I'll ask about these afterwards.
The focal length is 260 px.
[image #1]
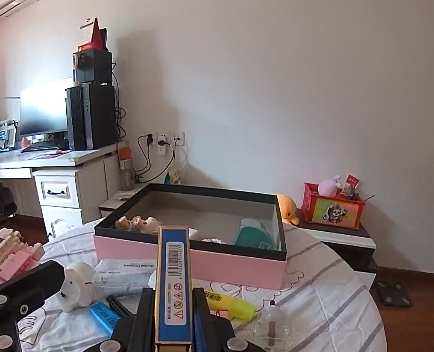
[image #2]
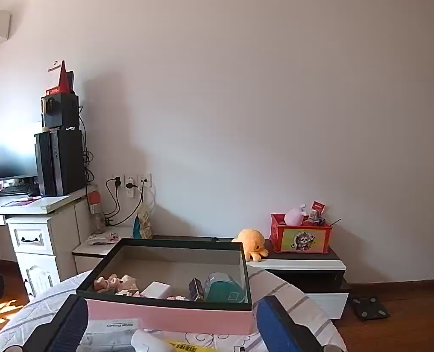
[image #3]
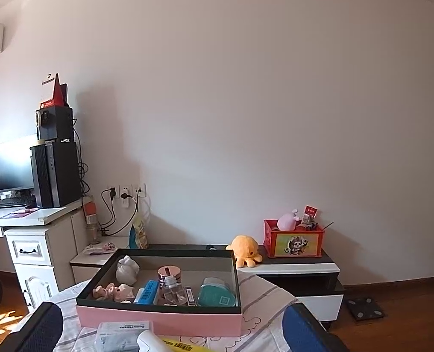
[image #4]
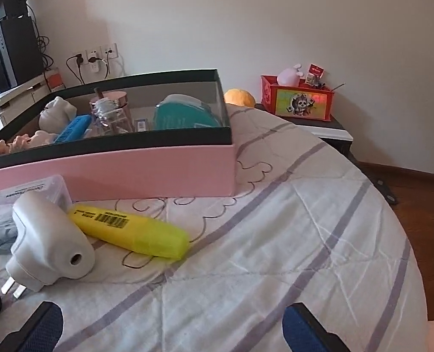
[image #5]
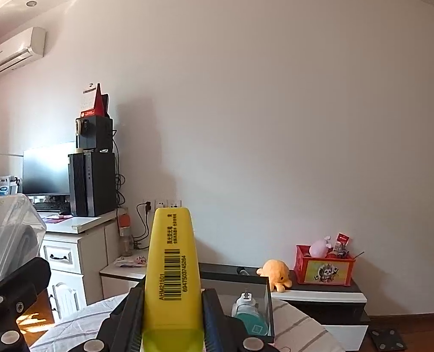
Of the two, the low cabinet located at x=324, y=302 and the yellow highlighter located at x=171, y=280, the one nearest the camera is the yellow highlighter.
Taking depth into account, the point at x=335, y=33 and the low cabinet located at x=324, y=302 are 1.61 meters apart.
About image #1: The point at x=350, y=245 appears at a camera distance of 1.13 meters.
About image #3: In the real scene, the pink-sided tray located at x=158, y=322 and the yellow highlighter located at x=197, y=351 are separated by 0.08 meters, point to point.
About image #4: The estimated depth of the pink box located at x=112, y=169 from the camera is 0.19 meters.
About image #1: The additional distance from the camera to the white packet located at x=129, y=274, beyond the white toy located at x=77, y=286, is 0.04 meters.
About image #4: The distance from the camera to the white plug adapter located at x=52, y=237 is 0.12 meters.
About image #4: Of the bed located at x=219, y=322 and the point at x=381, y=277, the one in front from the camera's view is the bed located at x=219, y=322.
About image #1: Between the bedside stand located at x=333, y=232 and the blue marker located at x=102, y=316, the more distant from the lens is the bedside stand.
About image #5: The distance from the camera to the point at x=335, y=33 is 1.45 meters.
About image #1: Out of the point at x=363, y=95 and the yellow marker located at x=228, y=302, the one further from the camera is the point at x=363, y=95.
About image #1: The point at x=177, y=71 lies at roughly 1.45 meters from the camera.
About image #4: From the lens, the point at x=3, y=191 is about 0.17 meters away.
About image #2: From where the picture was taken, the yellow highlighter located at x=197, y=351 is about 0.28 meters away.
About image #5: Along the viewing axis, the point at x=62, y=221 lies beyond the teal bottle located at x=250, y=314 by 0.81 meters.
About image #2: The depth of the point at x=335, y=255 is 1.32 meters.
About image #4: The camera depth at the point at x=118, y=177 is 0.20 meters.
